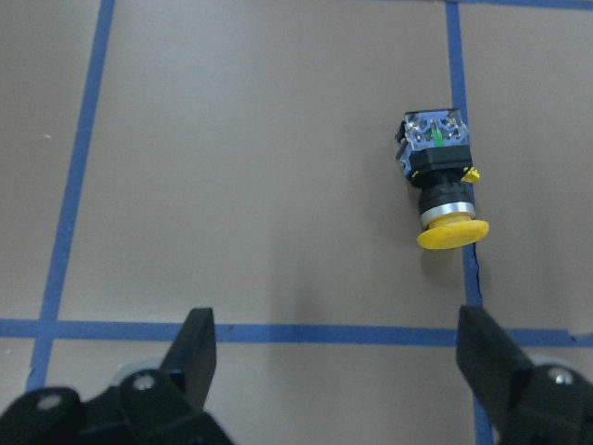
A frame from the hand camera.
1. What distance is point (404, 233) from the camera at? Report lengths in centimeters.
That's 26.6 cm.
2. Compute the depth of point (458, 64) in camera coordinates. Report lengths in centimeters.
It's about 29.9 cm away.
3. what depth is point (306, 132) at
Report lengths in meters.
Close to 0.281 m.
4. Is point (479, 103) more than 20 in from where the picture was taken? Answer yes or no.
no
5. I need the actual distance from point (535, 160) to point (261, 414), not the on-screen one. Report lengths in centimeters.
That's roughly 23.1 cm.
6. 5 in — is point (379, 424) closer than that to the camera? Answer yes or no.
no
